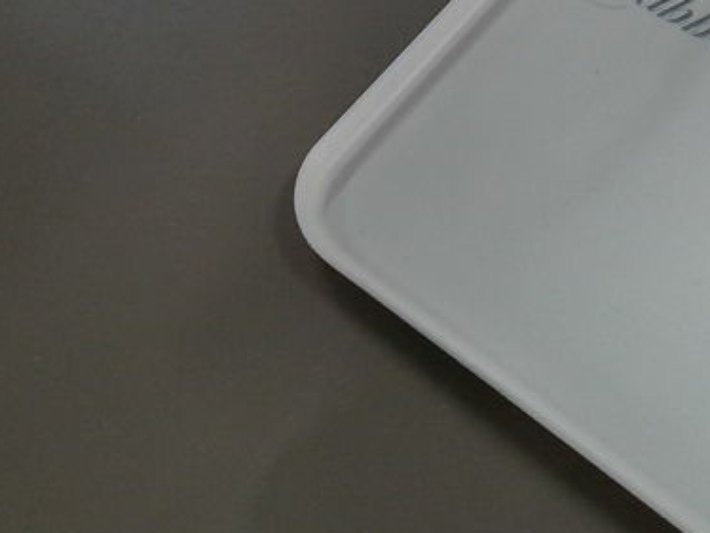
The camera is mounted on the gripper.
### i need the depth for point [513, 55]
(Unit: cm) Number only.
35.4

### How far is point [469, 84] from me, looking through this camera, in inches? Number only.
13.8

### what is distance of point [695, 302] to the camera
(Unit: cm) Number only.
31.0

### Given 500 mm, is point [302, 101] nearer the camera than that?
Yes

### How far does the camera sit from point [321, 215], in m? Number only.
0.333

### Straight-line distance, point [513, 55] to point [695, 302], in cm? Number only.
12.1

